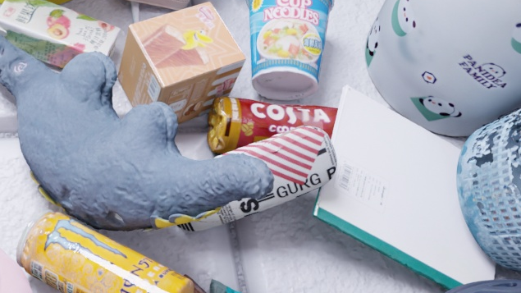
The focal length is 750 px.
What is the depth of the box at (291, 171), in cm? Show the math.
Endpoints: (182, 225), (336, 169)
Actual size ≈ 15.4 cm
Apparent size = √((336 − 182)² + (225 − 169)²) = 164 px
Distance = focal length × actual size ÷ apparent size = 750 × 15.4 ÷ 164 = 70.4 cm
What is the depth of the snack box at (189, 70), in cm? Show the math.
Endpoints: (123, 90), (232, 36)
Actual size ≈ 12.3 cm
Apparent size = √((232 − 123)² + (90 − 36)²) = 122 px
Distance = focal length × actual size ÷ apparent size = 750 × 12.3 ÷ 122 = 75.6 cm
